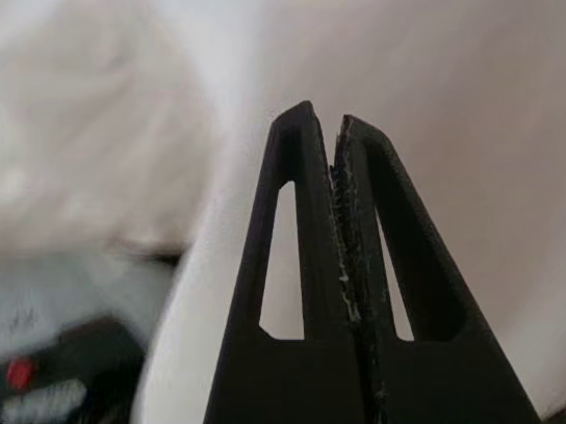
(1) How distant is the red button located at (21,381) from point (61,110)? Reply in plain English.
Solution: 50.8 cm or so.
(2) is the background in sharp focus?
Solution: no, it's pretty blurry
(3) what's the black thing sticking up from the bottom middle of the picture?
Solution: the gripper's two fingers, closed together
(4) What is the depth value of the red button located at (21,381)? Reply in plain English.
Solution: I'd say 71.1 cm.
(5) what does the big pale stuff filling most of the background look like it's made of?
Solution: some kind of fabric
